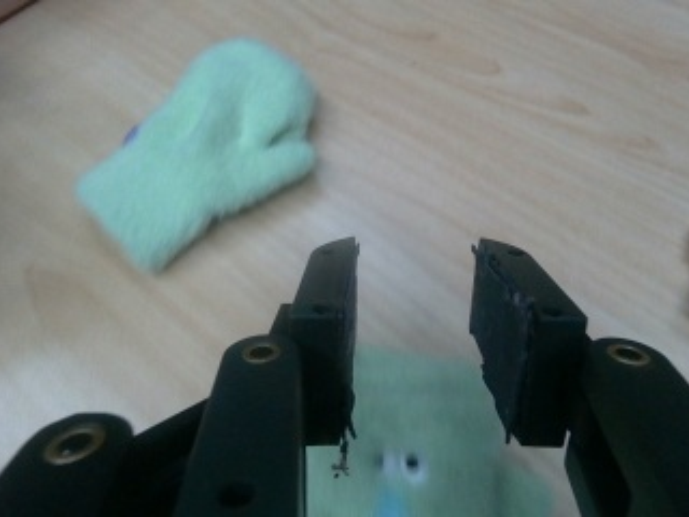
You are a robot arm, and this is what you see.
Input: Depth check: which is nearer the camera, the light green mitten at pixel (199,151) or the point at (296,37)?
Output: the light green mitten at pixel (199,151)
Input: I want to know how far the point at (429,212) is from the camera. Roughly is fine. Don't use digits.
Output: eight inches
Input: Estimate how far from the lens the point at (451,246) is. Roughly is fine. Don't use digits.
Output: eight inches
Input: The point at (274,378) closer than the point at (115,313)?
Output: yes
